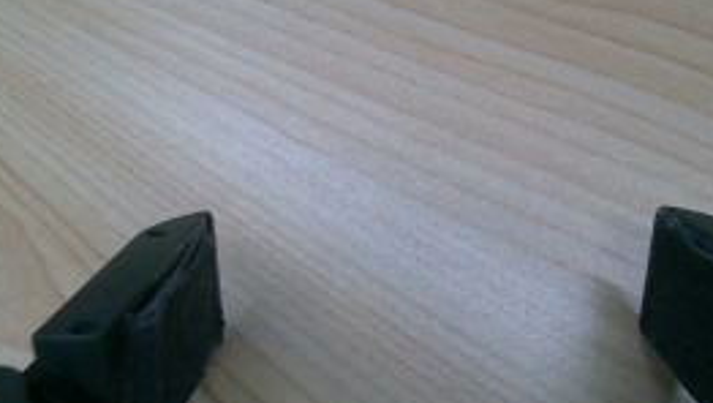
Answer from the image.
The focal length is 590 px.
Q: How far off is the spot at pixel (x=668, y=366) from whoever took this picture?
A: I'd say 9.4 cm.
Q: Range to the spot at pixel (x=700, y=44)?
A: Its depth is about 13.2 cm.
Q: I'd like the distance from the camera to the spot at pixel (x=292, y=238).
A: Maybe 11.2 cm.
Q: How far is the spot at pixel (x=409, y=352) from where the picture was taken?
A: Roughly 10.0 cm from the viewpoint.
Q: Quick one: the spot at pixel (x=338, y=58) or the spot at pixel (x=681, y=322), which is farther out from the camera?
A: The spot at pixel (x=338, y=58) is deeper.
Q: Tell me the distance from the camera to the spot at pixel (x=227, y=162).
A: Close to 12.2 cm.
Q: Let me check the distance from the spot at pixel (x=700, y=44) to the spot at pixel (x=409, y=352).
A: That's roughly 9.9 cm.
